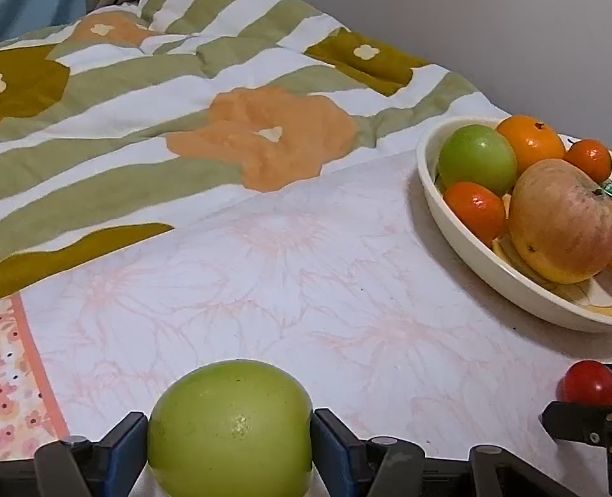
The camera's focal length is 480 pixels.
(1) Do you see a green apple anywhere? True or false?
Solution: true
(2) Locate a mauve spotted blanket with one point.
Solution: No mauve spotted blanket in view, so I can't say.
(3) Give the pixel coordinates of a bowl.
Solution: x=482, y=260
